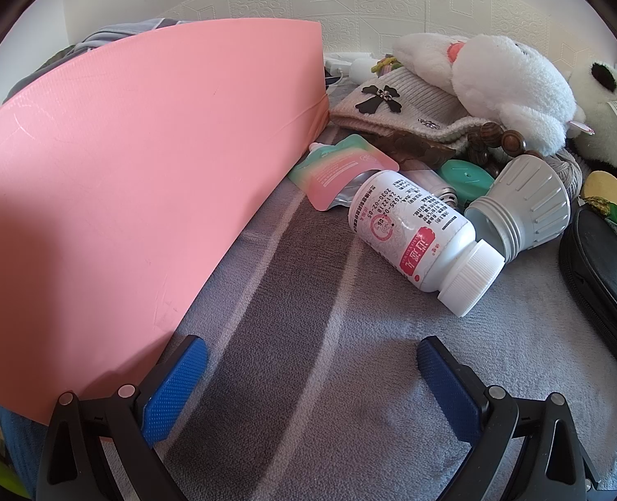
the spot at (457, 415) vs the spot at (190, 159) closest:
the spot at (457, 415)
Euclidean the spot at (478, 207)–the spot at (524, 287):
5.9 cm
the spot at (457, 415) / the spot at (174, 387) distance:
10.6 cm
